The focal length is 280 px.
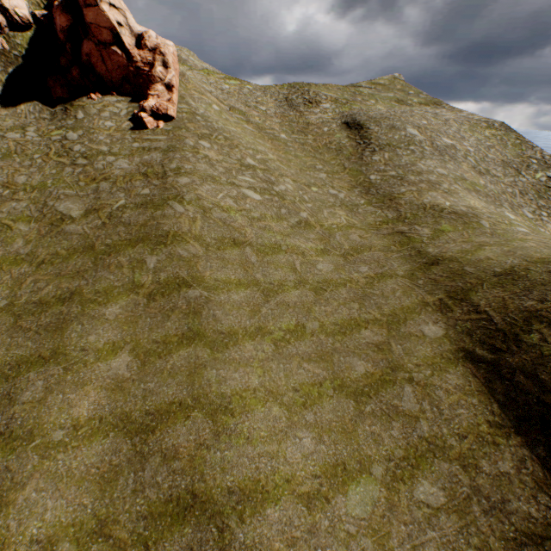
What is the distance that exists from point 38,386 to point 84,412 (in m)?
2.39

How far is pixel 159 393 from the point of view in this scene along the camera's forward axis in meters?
11.3

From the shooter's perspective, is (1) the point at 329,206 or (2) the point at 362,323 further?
(1) the point at 329,206

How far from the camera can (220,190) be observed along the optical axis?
20.0m

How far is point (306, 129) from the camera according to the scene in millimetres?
35062

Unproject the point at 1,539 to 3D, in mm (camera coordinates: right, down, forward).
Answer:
(-8351, 8037, 8391)

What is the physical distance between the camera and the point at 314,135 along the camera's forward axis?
112ft

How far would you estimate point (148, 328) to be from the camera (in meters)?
13.2

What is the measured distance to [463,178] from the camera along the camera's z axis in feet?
94.4

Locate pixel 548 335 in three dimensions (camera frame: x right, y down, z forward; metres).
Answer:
(11.81, 2.59, 11.91)

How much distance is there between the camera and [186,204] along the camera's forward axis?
17891 millimetres

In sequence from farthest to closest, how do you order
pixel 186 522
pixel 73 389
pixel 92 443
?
1. pixel 73 389
2. pixel 92 443
3. pixel 186 522

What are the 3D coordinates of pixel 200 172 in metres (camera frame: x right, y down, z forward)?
(-5.58, -7.63, 20.42)

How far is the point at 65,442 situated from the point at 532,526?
16.3 metres

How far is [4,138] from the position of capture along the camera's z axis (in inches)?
803

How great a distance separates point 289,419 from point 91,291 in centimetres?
1154

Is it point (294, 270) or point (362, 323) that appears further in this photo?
point (294, 270)

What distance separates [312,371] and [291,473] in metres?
4.07

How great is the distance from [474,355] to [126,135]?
91.0ft

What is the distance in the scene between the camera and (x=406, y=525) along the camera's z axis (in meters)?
9.49

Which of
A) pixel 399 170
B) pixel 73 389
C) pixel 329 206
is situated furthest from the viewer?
pixel 399 170

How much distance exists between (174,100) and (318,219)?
677 inches

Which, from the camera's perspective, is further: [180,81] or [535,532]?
[180,81]
